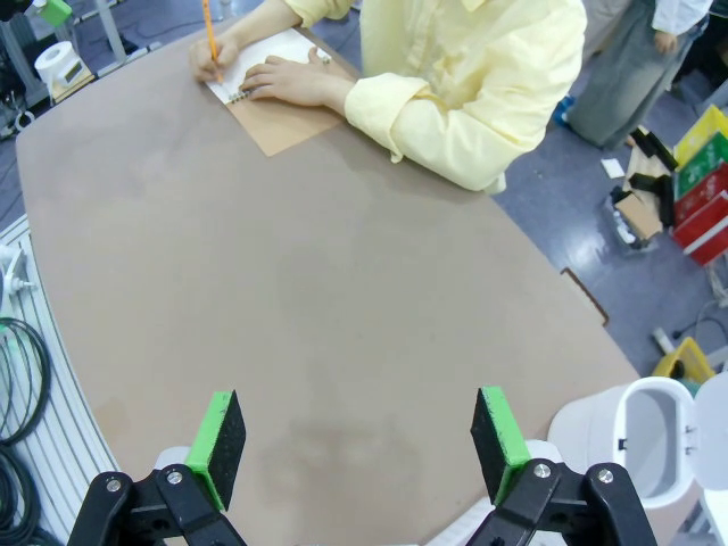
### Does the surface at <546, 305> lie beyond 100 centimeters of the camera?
nope

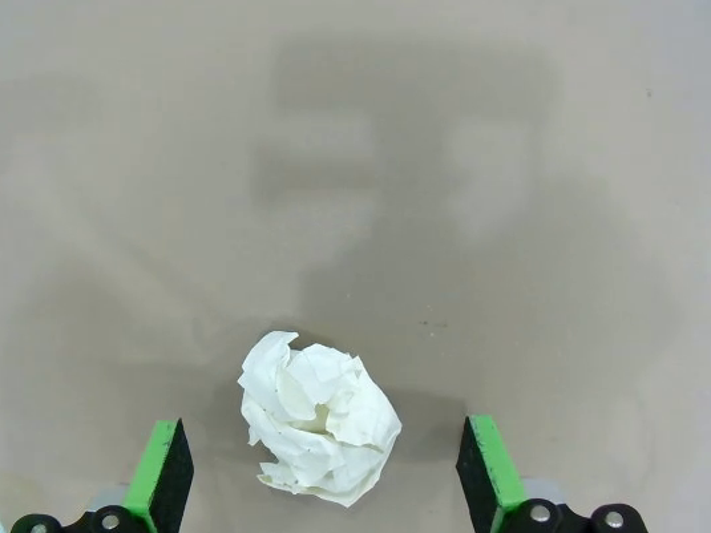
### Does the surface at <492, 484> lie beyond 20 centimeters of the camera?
nope

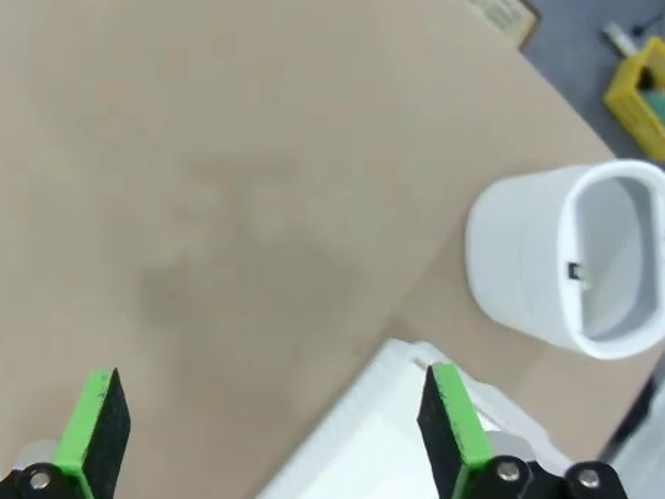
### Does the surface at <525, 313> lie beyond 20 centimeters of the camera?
yep

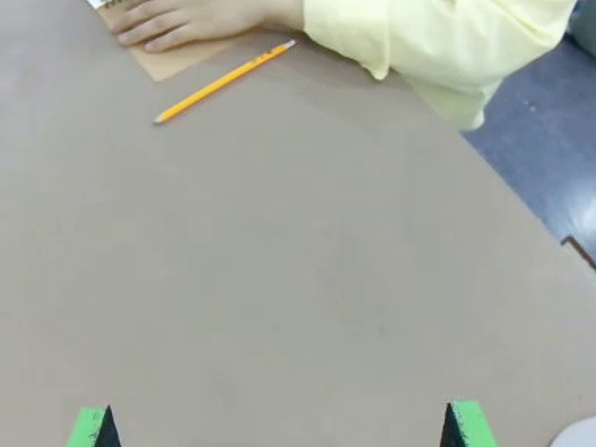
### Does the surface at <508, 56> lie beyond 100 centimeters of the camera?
nope

